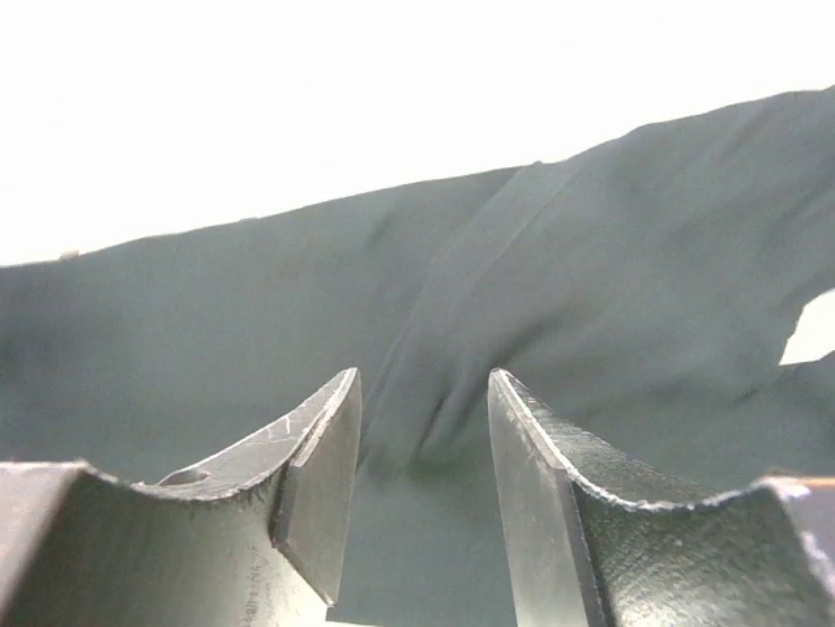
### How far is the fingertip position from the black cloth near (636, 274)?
~144 mm

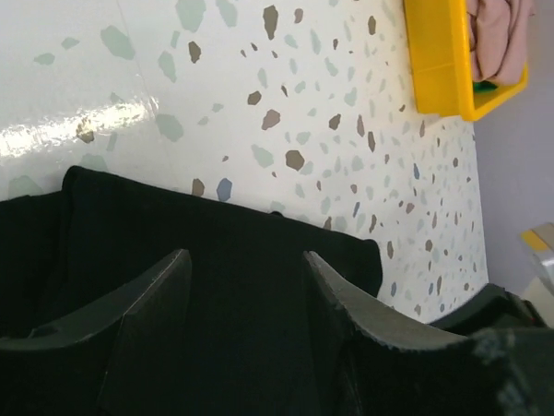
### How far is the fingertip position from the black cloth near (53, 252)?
~89 mm

